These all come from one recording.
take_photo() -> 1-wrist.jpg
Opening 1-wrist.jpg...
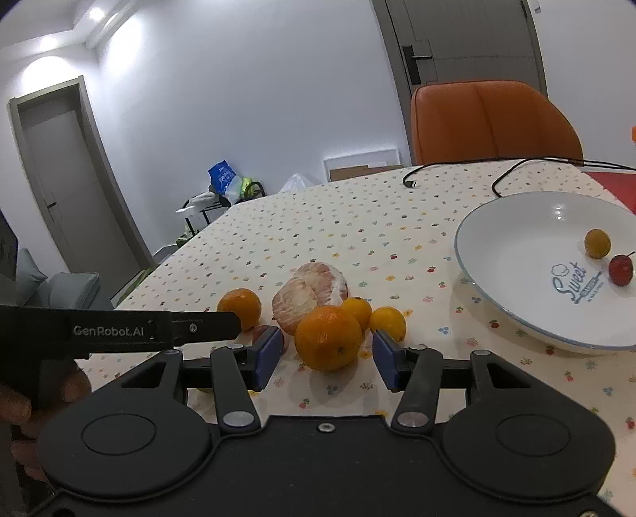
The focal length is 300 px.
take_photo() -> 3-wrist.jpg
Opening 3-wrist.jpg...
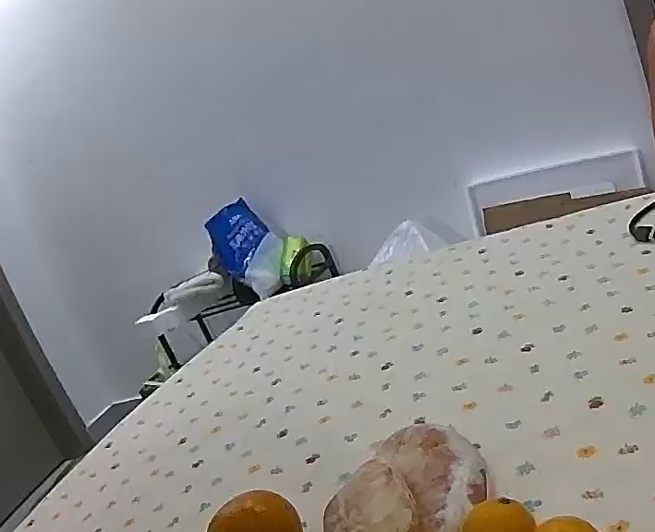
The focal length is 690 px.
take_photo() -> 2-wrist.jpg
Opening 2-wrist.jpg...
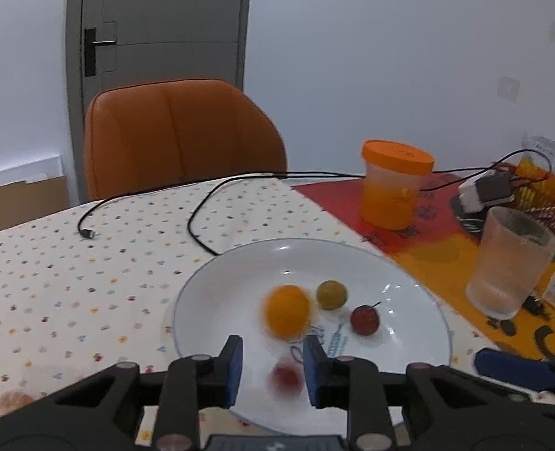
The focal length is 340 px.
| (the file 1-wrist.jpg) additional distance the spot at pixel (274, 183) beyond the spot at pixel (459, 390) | 1766 mm |
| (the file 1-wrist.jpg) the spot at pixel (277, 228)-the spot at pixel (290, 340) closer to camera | the spot at pixel (290, 340) |
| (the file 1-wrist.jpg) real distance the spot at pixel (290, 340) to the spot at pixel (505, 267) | 183 mm |
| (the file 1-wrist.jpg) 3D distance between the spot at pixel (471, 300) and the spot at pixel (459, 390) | 82 mm |
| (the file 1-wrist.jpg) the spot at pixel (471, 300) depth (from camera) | 204 mm |
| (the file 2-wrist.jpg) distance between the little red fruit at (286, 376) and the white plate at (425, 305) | 129 mm |
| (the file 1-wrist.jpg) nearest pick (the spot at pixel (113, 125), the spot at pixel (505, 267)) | the spot at pixel (505, 267) |
